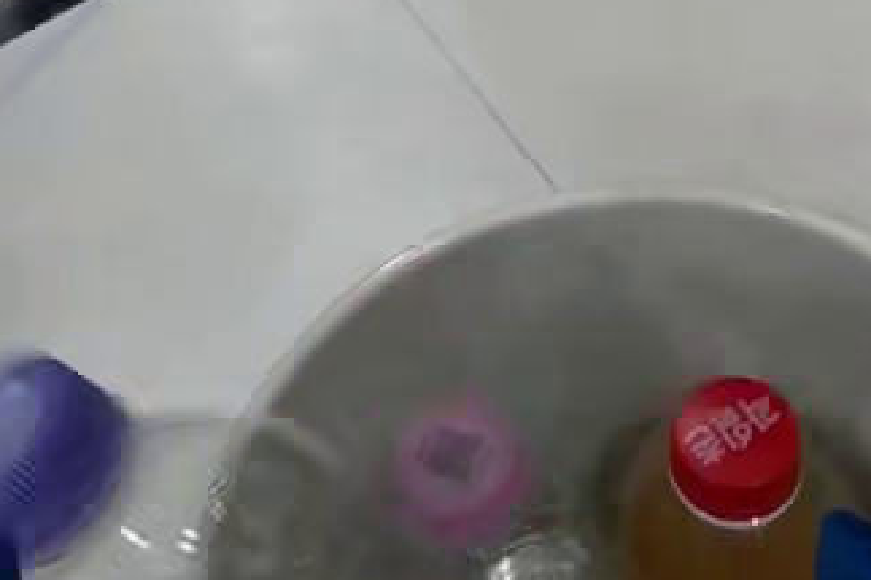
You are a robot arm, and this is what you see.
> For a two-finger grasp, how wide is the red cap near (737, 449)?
The red cap near (737, 449): about 3.0 centimetres.
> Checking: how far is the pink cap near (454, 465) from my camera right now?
That's 26.7 centimetres.
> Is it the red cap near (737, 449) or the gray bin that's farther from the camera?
Farther: the gray bin
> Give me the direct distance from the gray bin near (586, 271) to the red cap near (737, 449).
About 7.3 centimetres, straight-line.
